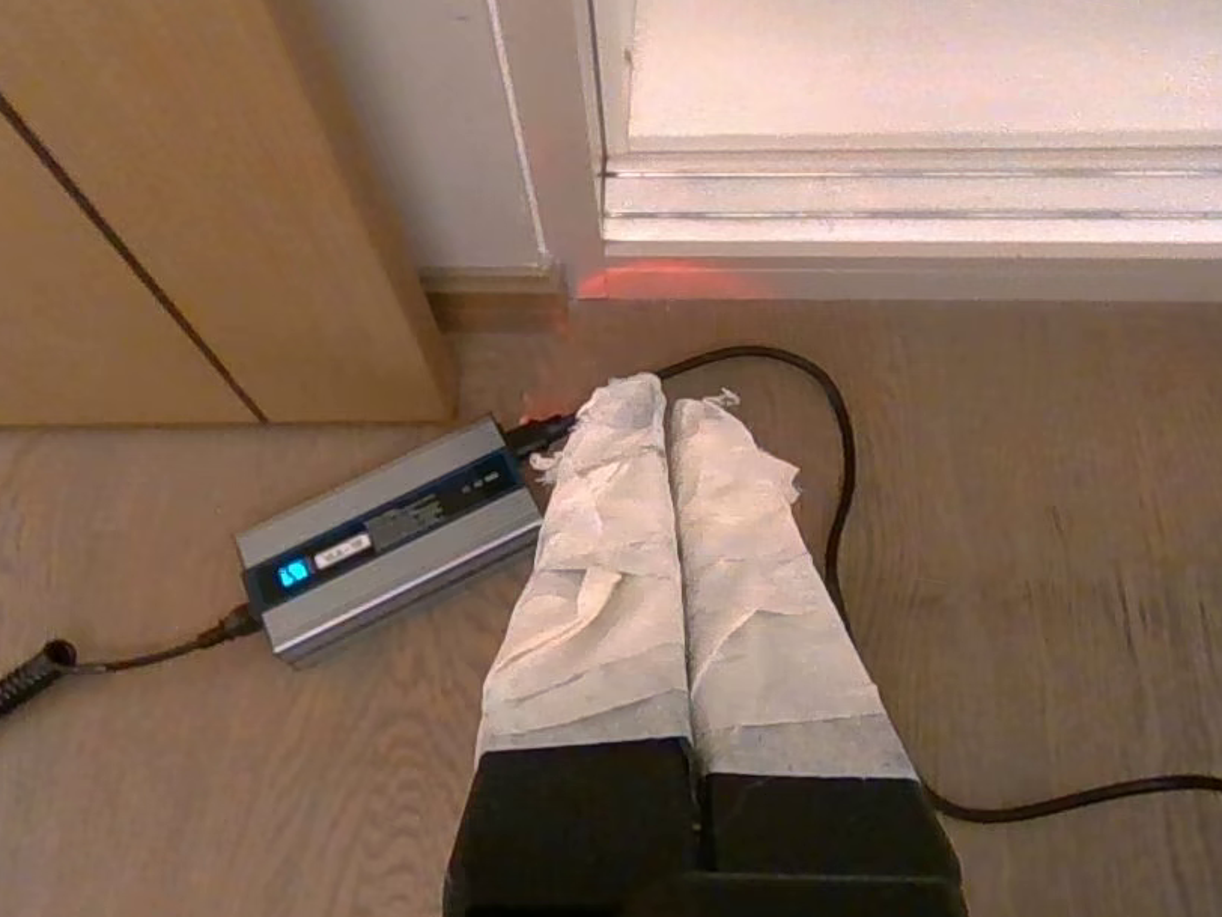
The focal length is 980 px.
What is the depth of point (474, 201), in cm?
75.9
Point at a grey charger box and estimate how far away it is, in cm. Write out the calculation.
Location: (437, 515)
Endpoints: (254, 607), (522, 480)
Size in pixels = sqrt((522 - 254)^2 + (607 - 480)^2) = 297 px
True size ≈ 22.3 cm
Distance = focal length * true size / size in pixels = 980 * 22.3 / 297 = 73.6 cm
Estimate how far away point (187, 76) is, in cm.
48.6
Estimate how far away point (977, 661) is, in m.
0.72
